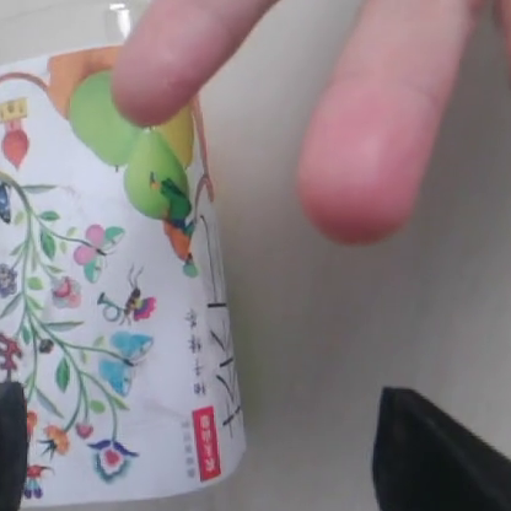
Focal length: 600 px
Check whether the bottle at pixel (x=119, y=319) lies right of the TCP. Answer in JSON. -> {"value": false}
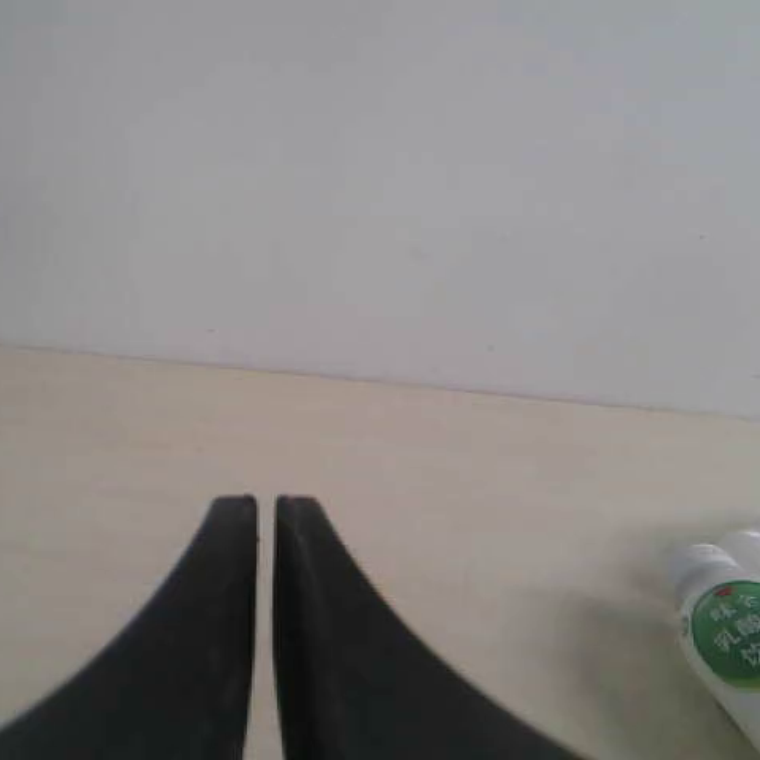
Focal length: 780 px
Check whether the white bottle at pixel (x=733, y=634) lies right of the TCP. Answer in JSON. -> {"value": true}
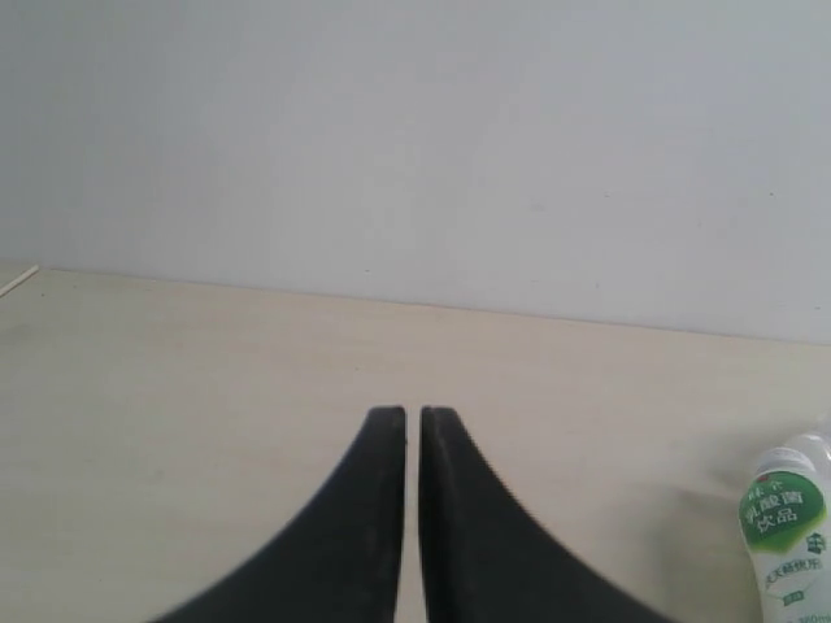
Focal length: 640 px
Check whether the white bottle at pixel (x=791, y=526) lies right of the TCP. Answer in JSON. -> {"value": true}
